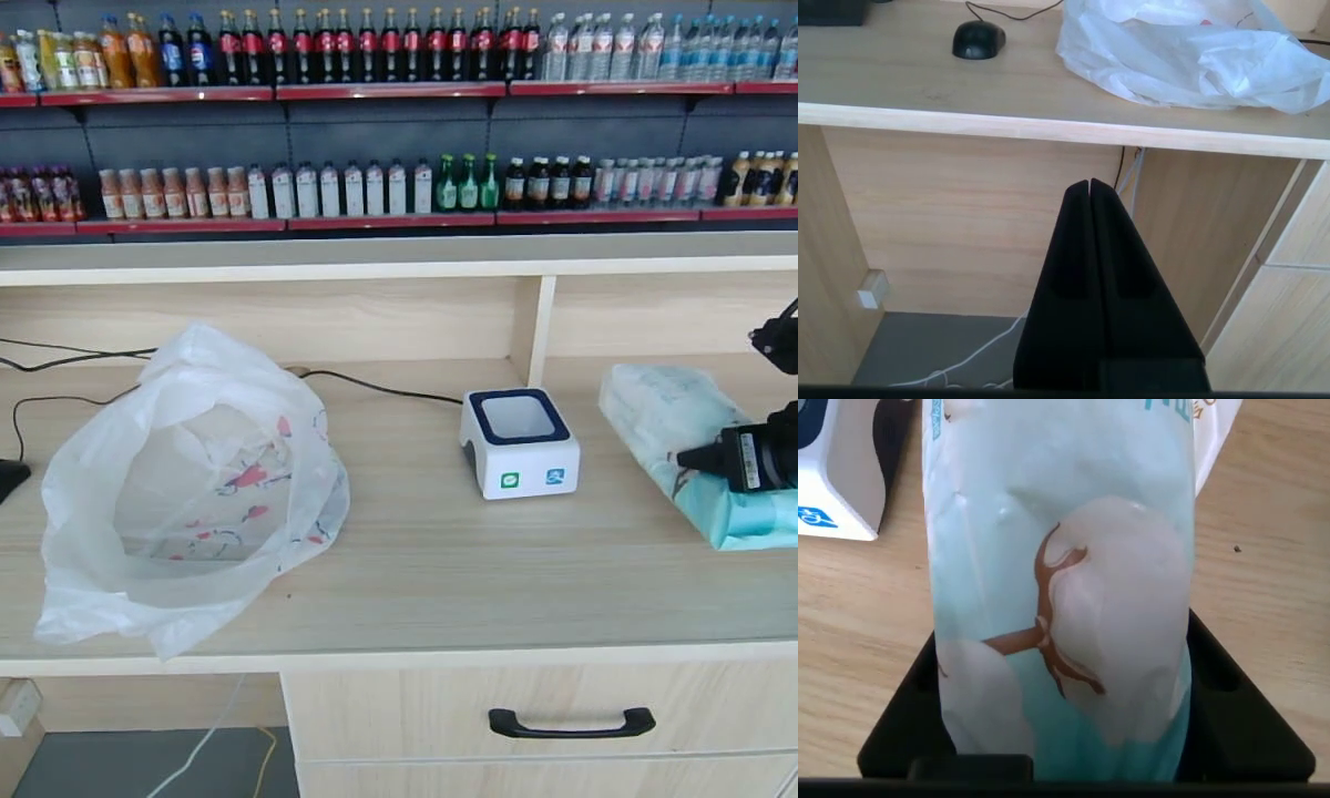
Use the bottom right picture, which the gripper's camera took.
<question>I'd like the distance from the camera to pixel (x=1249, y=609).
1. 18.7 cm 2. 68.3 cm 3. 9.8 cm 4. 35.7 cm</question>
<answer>1. 18.7 cm</answer>
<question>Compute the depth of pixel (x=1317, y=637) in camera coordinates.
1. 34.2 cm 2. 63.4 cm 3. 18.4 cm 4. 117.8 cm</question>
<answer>3. 18.4 cm</answer>
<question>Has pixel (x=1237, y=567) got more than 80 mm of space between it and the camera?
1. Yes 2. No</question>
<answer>1. Yes</answer>
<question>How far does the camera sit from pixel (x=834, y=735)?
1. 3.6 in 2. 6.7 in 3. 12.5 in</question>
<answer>2. 6.7 in</answer>
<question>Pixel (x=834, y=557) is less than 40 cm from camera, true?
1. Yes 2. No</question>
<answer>1. Yes</answer>
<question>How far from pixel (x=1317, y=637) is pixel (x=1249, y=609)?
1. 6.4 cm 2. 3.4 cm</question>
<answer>2. 3.4 cm</answer>
